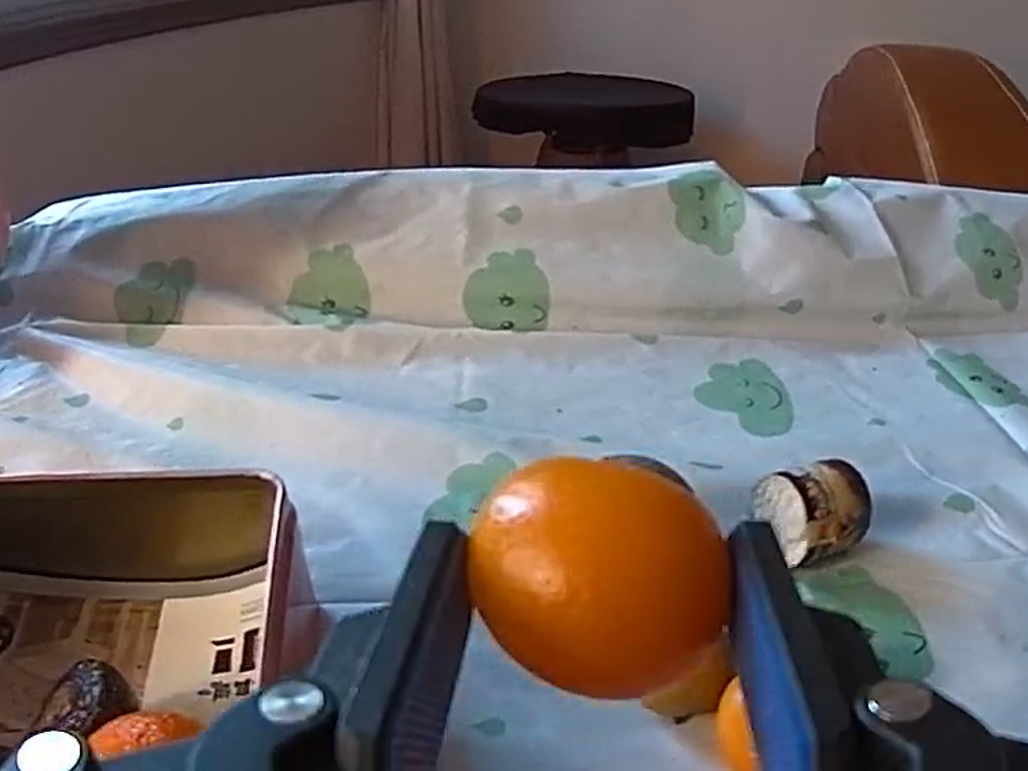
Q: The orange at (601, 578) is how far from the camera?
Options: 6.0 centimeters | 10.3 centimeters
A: 10.3 centimeters
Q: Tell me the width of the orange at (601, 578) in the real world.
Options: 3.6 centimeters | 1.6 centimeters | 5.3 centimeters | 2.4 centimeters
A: 3.6 centimeters
